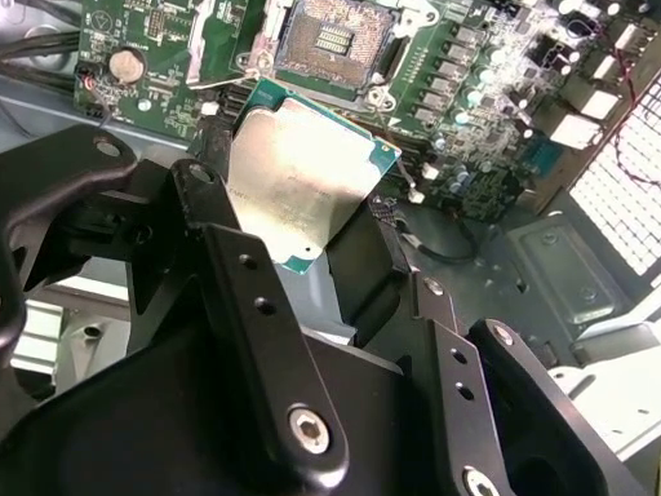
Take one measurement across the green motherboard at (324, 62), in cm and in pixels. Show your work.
Real size ≈ 31.1 cm
Endpoints: (80, 62), (620, 62)
Apparent size = 620 - 80 = 540 px
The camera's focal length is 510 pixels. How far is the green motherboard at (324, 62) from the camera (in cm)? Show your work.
Distance from the camera = focal length * real size / apparent size = 510 * 31.1 / 540 = 29.4 cm
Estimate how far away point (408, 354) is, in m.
0.098
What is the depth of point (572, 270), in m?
0.273
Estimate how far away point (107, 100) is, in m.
0.323
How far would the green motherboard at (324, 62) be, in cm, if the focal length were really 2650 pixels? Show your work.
Distance from the camera = focal length * real size / apparent size = 2650 * 31.1 / 540 = 152.6 cm
